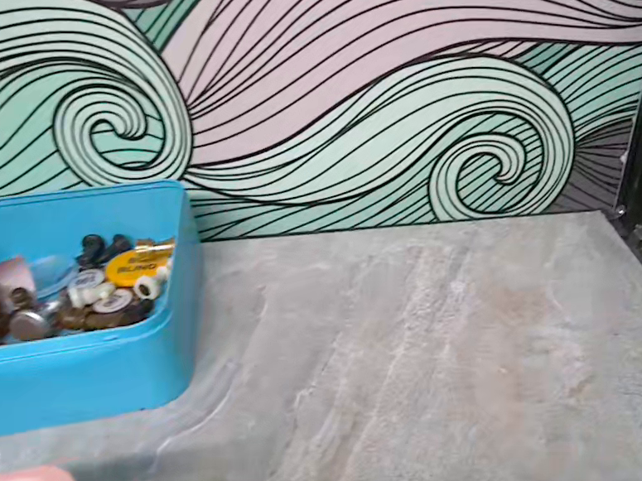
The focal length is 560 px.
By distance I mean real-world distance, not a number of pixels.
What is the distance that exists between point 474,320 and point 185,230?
8.90 inches

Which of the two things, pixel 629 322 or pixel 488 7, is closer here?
pixel 629 322

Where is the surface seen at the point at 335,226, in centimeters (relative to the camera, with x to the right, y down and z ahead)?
(1.8, -1.2, 55.2)

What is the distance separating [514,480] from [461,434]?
3.9 cm

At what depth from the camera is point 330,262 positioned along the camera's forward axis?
0.469 m

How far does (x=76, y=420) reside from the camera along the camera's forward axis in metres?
0.356

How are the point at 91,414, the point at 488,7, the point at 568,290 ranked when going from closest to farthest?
the point at 91,414
the point at 568,290
the point at 488,7

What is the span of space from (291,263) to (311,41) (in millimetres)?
172

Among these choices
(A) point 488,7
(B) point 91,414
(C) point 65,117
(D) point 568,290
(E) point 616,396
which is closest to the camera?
(E) point 616,396

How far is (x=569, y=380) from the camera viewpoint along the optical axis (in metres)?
0.342

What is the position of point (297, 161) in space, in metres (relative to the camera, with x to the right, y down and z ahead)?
(-0.017, -0.067, 0.528)

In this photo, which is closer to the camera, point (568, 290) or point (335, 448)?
point (335, 448)

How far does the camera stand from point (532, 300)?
40.8cm

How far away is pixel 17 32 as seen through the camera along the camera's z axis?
485 mm

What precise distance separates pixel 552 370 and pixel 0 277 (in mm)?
391

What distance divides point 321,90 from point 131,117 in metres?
0.163

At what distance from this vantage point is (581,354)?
14.14 inches

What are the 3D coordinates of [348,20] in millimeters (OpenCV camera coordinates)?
(26, -166, 472)

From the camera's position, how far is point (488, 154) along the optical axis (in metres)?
0.528

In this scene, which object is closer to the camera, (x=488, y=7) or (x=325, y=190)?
(x=488, y=7)

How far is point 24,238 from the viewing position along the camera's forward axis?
0.494 m

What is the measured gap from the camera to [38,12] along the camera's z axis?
18.79 inches

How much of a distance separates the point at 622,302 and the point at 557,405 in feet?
0.394
